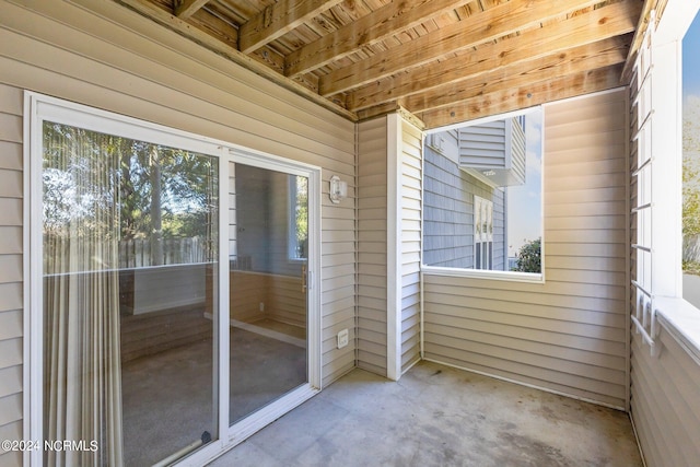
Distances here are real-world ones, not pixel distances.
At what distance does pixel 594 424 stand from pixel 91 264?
11.5 feet

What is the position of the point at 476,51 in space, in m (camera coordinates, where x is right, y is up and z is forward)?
(0.99, 1.42, 2.38)

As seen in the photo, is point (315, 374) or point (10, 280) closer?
point (10, 280)

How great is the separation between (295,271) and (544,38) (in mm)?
2543

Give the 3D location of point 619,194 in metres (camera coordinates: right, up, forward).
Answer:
(2.17, 0.32, 2.46)

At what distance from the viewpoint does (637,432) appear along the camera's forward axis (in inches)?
85.6

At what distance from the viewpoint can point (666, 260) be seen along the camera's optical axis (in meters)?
1.85

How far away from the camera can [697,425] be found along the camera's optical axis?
1191 mm

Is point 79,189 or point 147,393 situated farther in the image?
point 147,393

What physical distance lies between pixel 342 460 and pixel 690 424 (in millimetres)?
1769

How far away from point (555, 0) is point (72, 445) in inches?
137

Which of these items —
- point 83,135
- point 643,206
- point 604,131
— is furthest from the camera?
point 604,131

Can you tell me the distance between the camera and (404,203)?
10.6 feet

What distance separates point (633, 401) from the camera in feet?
7.59

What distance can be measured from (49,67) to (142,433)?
198cm

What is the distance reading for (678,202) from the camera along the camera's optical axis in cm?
180

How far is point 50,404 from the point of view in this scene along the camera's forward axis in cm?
142

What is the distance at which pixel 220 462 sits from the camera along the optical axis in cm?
198

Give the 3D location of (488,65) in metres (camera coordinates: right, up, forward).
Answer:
(1.06, 1.29, 2.34)

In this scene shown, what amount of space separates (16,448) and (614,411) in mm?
3808

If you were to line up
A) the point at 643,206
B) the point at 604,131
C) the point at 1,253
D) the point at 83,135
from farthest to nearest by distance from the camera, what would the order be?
the point at 604,131 > the point at 643,206 > the point at 83,135 > the point at 1,253

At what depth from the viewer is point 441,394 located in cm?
279

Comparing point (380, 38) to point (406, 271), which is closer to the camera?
point (380, 38)
